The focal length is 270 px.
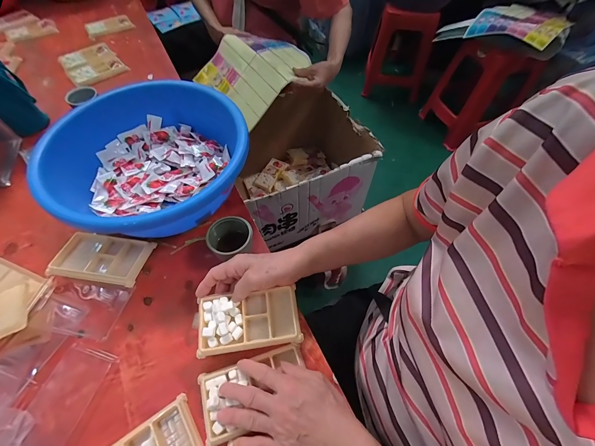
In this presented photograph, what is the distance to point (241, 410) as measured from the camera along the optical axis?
31.5cm

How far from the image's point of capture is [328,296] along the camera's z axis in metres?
0.752

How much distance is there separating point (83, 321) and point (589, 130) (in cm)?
58.0

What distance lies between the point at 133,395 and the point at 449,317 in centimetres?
39.1

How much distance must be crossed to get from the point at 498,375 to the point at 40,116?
0.895 m

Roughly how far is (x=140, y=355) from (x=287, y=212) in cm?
47.8

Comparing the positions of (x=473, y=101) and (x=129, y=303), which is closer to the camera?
(x=129, y=303)

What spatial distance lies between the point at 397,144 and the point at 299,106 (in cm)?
82.7

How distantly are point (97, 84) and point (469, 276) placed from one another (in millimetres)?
925

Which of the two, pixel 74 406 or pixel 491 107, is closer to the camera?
pixel 74 406

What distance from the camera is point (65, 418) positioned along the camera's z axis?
33.7 cm

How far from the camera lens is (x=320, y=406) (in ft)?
0.979

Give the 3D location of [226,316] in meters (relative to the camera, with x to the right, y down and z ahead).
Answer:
(-0.097, 0.128, 0.371)

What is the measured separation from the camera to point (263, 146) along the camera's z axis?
3.759ft

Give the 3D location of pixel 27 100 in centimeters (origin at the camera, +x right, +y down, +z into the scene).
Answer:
(-56.1, -25.4, 56.5)

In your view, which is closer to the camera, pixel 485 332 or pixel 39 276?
pixel 485 332

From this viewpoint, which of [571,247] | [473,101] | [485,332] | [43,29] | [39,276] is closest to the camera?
[571,247]

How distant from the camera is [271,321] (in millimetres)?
371

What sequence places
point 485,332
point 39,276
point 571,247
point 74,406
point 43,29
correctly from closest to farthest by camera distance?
1. point 571,247
2. point 485,332
3. point 74,406
4. point 39,276
5. point 43,29

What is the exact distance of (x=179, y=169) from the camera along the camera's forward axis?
0.534m

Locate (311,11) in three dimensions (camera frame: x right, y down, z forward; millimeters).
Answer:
(46, -716, 920)

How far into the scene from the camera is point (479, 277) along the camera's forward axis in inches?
8.82

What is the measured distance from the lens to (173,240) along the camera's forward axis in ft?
1.540
